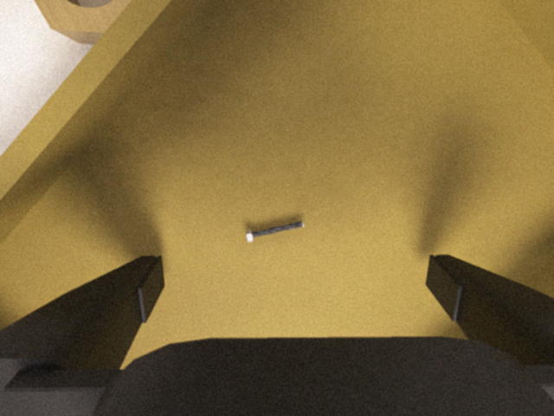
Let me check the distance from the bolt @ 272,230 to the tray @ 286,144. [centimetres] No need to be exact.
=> Approximately 3 cm
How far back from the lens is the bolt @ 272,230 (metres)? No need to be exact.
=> Approximately 0.15 m
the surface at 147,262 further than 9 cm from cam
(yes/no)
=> Yes
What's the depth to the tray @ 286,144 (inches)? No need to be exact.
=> Approximately 6 in
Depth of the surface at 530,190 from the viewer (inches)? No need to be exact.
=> Approximately 6 in
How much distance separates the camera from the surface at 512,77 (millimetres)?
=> Approximately 144 mm
